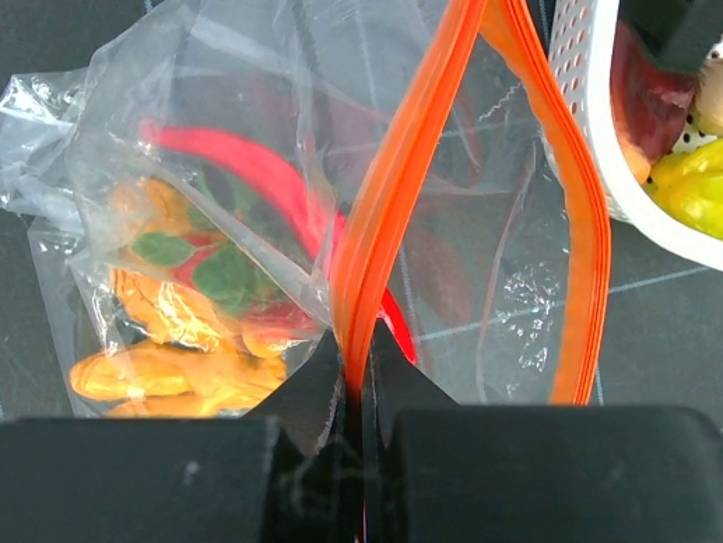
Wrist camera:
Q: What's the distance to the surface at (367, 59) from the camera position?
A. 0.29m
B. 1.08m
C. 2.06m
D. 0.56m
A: A.
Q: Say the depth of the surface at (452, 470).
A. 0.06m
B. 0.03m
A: B.
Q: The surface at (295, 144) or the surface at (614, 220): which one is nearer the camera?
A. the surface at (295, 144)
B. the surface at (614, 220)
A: A.
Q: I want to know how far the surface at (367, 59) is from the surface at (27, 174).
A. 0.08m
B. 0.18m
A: B.
